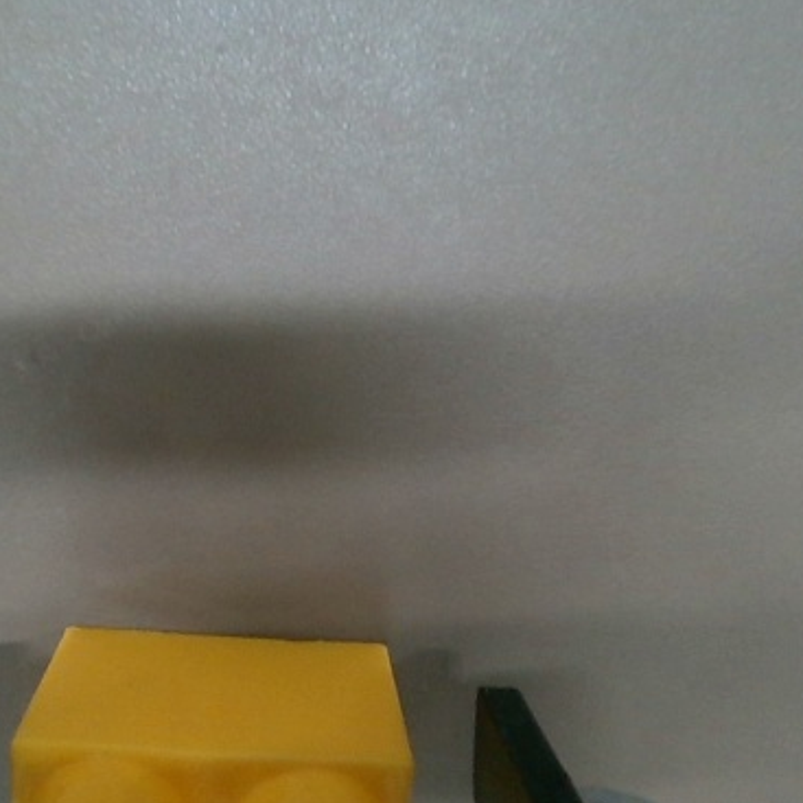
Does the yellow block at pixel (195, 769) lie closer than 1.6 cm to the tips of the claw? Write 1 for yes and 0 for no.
0
